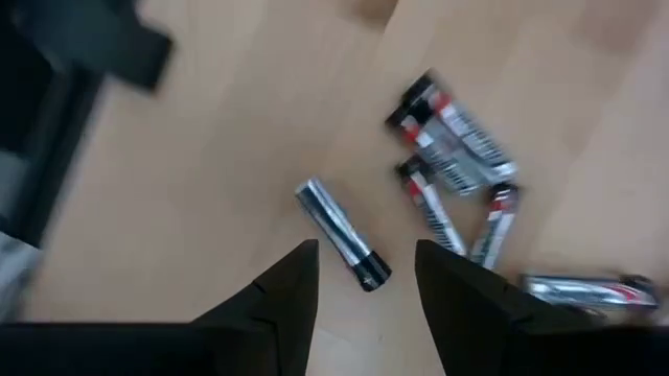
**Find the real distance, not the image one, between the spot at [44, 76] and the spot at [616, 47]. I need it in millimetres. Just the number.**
233

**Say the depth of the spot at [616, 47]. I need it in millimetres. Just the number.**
137

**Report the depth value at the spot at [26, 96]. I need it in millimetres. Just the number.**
140

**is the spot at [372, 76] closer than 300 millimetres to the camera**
yes

